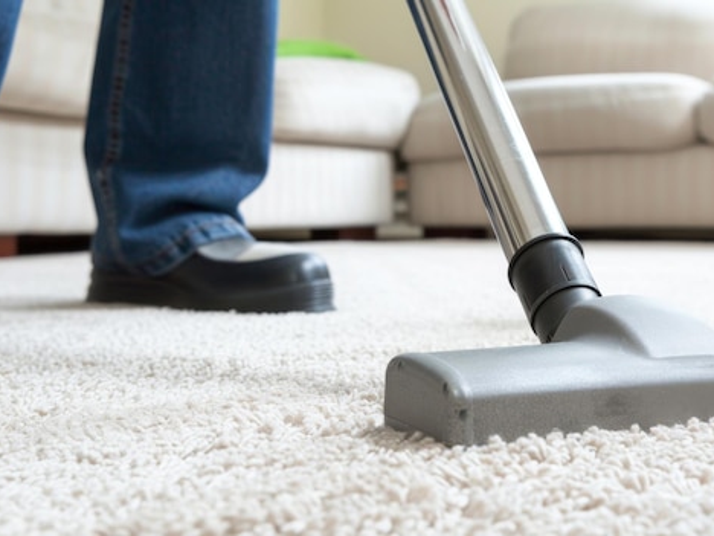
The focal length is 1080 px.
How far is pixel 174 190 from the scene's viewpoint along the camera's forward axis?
1.03 m

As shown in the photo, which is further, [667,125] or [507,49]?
[507,49]

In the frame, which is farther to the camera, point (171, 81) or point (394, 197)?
point (394, 197)

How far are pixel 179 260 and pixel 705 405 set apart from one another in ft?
2.18

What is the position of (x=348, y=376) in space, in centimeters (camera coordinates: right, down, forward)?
(0, 6, 58)

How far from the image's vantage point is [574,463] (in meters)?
0.37

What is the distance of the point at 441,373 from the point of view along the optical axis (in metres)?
0.39

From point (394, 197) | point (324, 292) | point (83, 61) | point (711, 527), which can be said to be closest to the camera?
point (711, 527)

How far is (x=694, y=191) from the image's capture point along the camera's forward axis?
2.53 m

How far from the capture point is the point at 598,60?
126 inches

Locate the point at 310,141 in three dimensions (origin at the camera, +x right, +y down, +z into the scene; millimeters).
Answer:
(-118, -321, 2737)

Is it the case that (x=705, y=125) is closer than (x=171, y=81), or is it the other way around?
(x=171, y=81)

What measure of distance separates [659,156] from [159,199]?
182cm

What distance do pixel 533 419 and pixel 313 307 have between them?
22.5 inches

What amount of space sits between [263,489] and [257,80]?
713 mm

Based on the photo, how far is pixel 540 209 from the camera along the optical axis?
544 millimetres

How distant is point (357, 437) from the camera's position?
425 millimetres

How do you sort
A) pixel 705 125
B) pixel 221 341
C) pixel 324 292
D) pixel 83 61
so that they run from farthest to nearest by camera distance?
pixel 705 125 > pixel 83 61 > pixel 324 292 > pixel 221 341

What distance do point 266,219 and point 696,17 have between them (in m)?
1.45

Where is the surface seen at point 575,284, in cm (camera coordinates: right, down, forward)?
(10, 1, 51)

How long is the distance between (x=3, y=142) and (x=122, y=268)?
3.51 feet

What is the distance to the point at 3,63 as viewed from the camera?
950 mm

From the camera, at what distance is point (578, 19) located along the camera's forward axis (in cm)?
329
